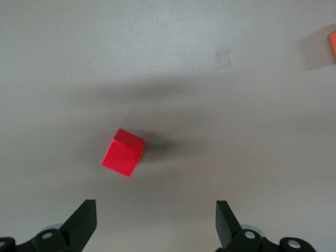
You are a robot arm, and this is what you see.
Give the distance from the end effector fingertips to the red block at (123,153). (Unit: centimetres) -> Approximately 15.6 centimetres.
